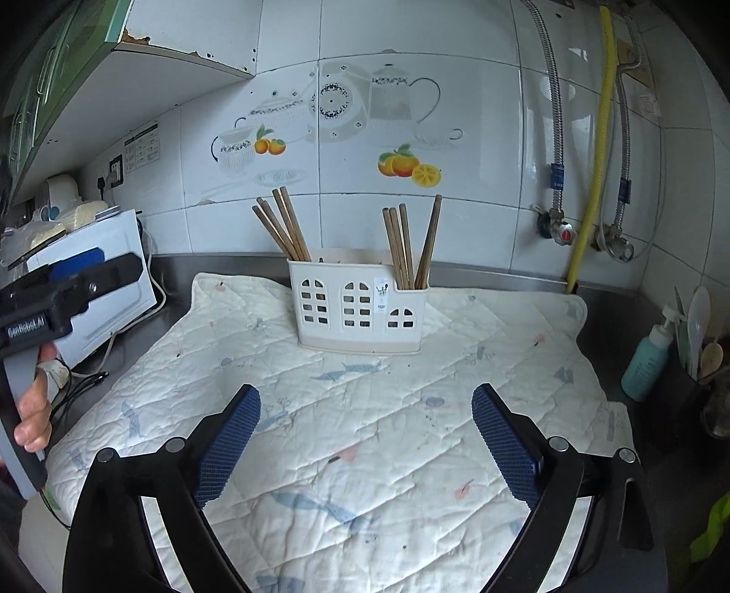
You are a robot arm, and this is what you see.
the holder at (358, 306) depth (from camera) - 38.6 centimeters
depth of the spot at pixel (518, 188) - 36.7 centimeters
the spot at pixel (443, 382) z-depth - 36.2 centimeters
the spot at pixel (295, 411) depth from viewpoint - 31.8 centimeters
